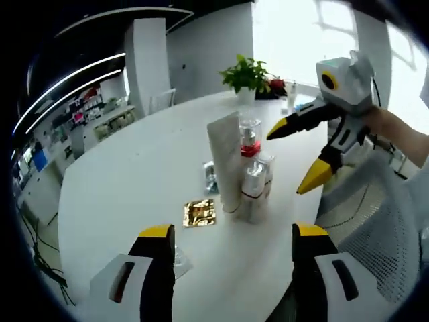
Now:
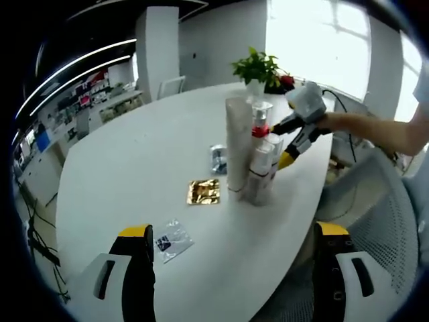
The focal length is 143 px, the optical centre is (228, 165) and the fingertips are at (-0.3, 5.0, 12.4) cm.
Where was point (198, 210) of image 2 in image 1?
[195, 232]
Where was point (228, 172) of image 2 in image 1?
[220, 194]
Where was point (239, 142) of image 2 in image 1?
[228, 164]
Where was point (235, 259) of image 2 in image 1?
[234, 279]
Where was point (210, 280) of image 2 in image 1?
[211, 301]
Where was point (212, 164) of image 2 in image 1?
[206, 182]
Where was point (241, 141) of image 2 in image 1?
[230, 164]
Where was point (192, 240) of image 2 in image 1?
[191, 263]
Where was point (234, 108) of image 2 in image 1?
[218, 131]
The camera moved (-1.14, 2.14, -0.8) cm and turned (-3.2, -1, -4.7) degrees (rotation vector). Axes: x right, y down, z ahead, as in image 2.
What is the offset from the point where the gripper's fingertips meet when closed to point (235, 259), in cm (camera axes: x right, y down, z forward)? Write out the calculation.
Match in image 1: (234, 279)
Lens distortion: too large to triangulate
Depth by eye ≈ 18.0 cm
Right of the camera ≈ 1.0 cm
Down from the camera ≈ 14.1 cm
From the fingertips = (right, down, depth) - fingertips = (1.0, 14.1, 18.0) - (-0.3, 5.0, 12.4) = (1.3, 9.1, 5.6) cm
Would the fingertips close on that exact spot? no
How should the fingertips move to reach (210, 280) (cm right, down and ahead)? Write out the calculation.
Match in image 1: (211, 301)
Lens distortion: too large to triangulate
Depth by eye ≈ 15.3 cm
Right of the camera ≈ -2.6 cm
Down from the camera ≈ 16.4 cm
From the fingertips = (right, down, depth) - fingertips = (-2.6, 16.4, 15.3) - (-0.3, 5.0, 12.4) = (-2.3, 11.4, 2.9) cm
Would the fingertips close on that exact spot? no
